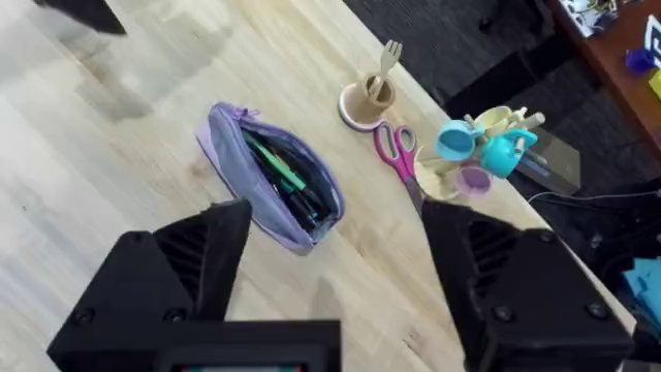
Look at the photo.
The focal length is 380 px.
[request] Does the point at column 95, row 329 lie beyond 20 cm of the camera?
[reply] No.
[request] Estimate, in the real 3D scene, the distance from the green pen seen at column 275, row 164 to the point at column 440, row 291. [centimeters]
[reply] 32.0 cm.
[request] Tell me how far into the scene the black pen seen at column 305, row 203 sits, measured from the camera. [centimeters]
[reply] 49.7 cm.
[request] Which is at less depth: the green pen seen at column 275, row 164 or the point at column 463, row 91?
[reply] The green pen seen at column 275, row 164.
